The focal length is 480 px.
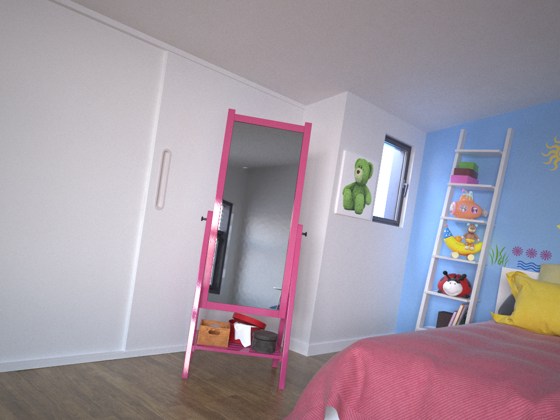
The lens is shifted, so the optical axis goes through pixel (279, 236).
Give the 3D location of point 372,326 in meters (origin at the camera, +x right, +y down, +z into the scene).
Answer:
(0.76, 0.73, 3.96)

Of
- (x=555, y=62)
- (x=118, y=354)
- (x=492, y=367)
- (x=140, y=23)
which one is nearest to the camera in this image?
(x=492, y=367)

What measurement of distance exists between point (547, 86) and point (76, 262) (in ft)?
10.5

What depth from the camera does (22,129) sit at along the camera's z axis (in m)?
2.21

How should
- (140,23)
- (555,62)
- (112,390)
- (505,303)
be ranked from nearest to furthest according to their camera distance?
(112,390) < (140,23) < (555,62) < (505,303)

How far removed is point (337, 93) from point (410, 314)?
1988mm

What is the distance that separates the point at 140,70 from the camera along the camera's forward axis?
2.59 metres

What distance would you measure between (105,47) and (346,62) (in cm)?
136

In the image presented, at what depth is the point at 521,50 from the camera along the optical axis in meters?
2.80

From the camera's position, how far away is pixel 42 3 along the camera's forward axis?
86.8 inches

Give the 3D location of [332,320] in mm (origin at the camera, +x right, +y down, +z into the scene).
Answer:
(385, 609, 3531)

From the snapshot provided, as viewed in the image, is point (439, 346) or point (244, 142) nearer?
point (439, 346)

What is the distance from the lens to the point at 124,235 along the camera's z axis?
2.65 metres

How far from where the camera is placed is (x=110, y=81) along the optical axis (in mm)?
2483

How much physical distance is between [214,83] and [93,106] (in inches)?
30.8

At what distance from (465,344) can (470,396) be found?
56 centimetres

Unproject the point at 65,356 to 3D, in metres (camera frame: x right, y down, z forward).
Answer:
(-1.10, 0.62, 2.49)

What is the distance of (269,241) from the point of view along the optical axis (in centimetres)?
276

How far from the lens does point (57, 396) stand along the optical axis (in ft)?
6.84

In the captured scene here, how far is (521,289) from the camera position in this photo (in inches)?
120

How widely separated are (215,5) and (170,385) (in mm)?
1866
